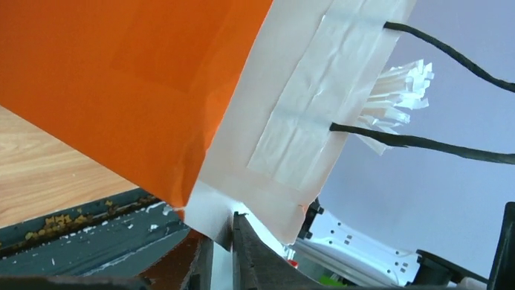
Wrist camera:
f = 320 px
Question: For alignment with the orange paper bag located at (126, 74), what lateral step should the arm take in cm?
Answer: About 3 centimeters to the left, I think.

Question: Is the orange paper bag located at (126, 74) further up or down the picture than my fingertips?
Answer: In the picture, the orange paper bag located at (126, 74) appears further up.

